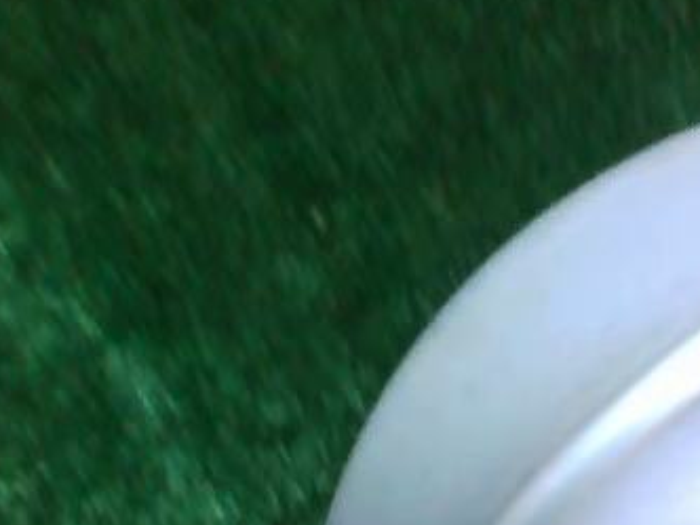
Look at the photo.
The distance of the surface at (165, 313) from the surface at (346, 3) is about 61 mm.
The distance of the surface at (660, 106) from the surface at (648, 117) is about 3 mm.
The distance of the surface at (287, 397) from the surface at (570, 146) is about 66 mm.
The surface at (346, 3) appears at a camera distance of 213 mm.
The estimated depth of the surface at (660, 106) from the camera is 225 mm.
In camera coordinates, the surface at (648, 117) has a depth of 225 mm.
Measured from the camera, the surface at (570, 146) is 224 mm away.
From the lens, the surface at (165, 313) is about 219 mm away.
